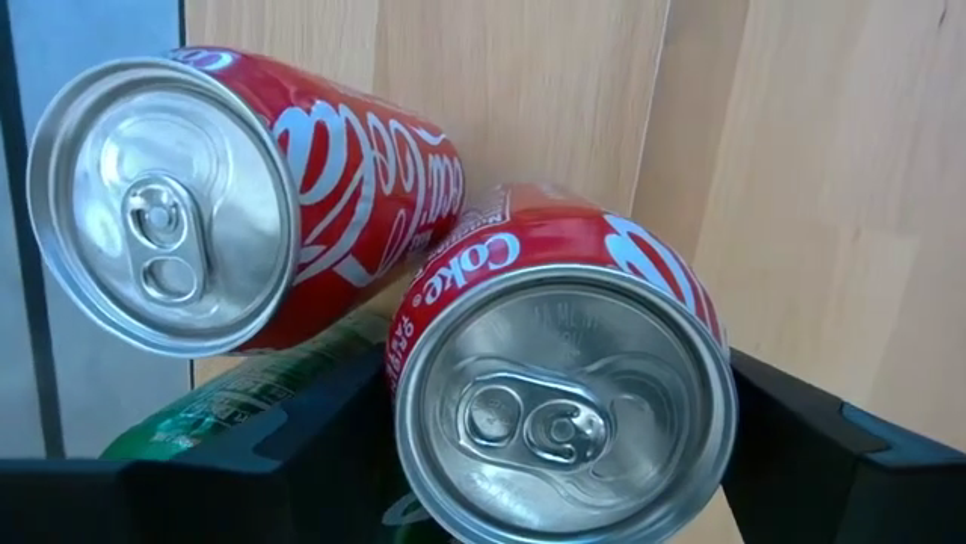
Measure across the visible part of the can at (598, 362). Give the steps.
Real span ≈ 5.6 cm
Edges: (387, 365), (728, 361)
Span in the image = √((728 − 387)² + (365 − 361)²) = 341 px
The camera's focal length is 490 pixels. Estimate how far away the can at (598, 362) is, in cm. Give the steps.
Distance from the camera = focal length × real span ÷ span in the image = 490 × 5.6 ÷ 341 = 8.0 cm
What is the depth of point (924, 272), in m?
0.220
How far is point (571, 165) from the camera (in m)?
0.197
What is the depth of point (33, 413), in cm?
148.7
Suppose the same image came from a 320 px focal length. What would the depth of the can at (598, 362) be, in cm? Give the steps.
Distance from the camera = focal length × real span ÷ span in the image = 320 × 5.6 ÷ 341 = 5.3 cm
